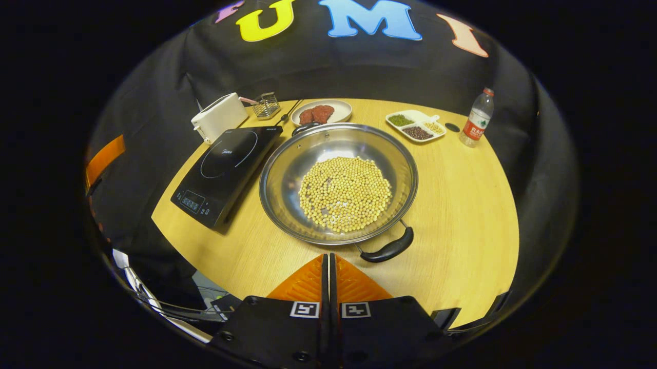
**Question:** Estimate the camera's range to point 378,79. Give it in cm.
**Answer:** 48.2

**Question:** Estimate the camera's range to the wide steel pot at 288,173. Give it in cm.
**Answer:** 32.5

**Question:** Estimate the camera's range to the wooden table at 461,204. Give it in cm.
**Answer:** 25.6

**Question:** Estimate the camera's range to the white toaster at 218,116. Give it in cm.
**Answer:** 46.5

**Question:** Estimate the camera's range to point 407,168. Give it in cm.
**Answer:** 26.2

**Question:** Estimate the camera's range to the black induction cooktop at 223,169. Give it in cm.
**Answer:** 34.4

